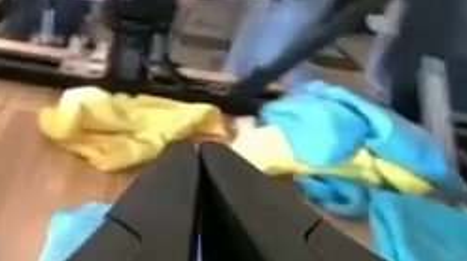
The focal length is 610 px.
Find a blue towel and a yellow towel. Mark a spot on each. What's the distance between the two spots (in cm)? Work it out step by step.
Blue towel: pixel (328, 123), depth ≈ 56.1 cm
Yellow towel: pixel (114, 127), depth ≈ 61.5 cm
Difference across the image ≈ 19.9 cm
Depth difference = 61.5 - 56.1 = 5.4 cm
Distance = √(difference across the image² + depth difference²) = √(19.9² + 5.4²) = 20.6 cm
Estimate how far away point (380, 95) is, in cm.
81.5
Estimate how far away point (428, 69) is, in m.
0.754
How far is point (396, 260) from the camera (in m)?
0.408
